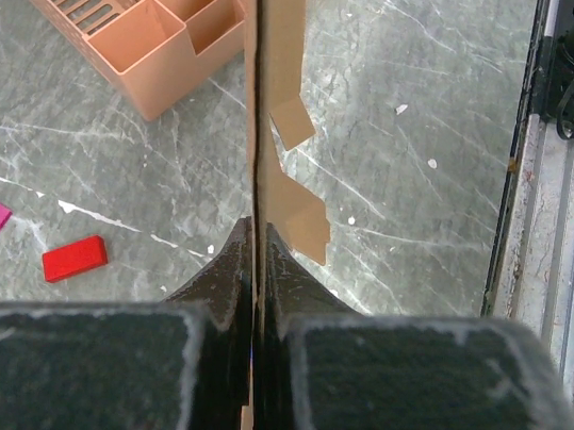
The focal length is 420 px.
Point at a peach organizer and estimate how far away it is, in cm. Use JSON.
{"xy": [110, 9], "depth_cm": 54.3}
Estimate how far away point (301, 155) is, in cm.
44.5
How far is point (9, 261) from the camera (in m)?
0.422
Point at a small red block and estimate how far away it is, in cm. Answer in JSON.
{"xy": [84, 255], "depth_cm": 40.4}
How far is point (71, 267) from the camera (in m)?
0.401
